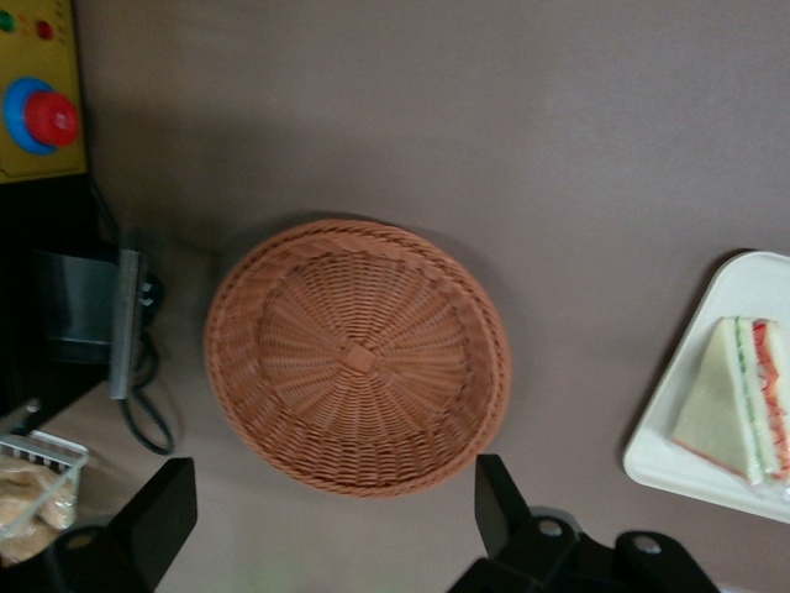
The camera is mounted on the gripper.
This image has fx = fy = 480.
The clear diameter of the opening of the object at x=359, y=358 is 0.274 metres.
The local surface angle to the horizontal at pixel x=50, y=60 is 88 degrees.
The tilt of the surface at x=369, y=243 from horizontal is 59 degrees.
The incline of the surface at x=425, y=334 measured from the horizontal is 3 degrees.
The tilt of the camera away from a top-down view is 21 degrees.
